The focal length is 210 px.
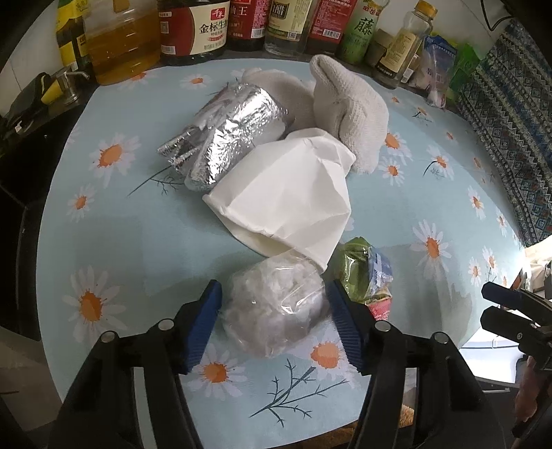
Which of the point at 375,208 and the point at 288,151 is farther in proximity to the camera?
the point at 375,208

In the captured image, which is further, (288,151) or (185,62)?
(185,62)

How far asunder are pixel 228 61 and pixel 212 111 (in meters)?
0.202

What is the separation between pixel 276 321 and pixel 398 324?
11.6 cm

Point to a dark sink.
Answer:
[20, 193]

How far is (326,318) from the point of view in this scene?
108mm

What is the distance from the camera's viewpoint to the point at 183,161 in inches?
4.63

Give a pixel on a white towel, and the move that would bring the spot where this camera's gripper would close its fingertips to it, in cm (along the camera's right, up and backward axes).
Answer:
(348, 107), offset (4.5, 11.2, 1.9)

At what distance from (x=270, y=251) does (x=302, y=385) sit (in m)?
0.096

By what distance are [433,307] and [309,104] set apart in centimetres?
21.1

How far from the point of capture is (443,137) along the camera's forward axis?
269mm

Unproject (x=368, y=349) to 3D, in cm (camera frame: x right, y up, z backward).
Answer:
(3.5, -4.5, -6.7)

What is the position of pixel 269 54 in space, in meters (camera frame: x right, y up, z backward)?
(-0.011, 0.273, -0.247)

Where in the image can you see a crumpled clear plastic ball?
[276,304]

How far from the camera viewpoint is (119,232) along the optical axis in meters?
0.127

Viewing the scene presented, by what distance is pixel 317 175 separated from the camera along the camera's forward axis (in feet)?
0.393

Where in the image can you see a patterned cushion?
[510, 114]

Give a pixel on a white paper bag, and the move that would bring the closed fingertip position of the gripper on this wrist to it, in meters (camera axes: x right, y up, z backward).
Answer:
(289, 204), offset (0.008, 0.050, 0.007)

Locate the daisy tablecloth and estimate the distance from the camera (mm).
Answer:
[114, 221], 129 mm

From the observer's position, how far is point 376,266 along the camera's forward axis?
13.2 cm

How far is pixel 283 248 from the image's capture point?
132 mm

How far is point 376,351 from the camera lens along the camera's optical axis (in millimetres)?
64
